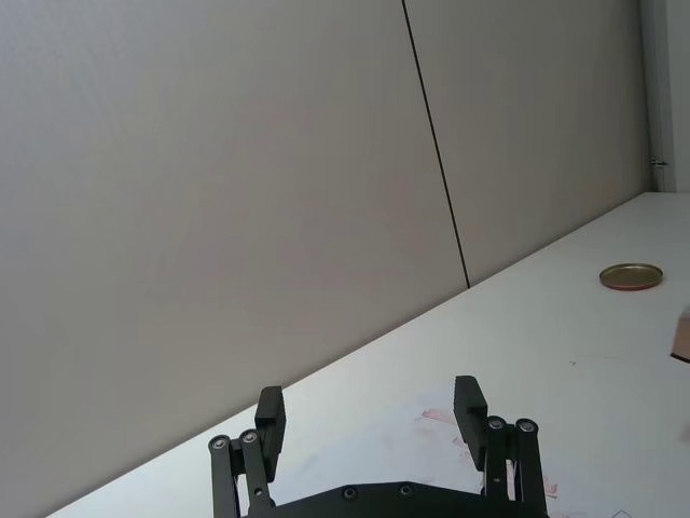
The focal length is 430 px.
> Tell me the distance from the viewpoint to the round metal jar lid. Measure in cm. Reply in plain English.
Looking through the camera, the round metal jar lid is about 50.7 cm away.
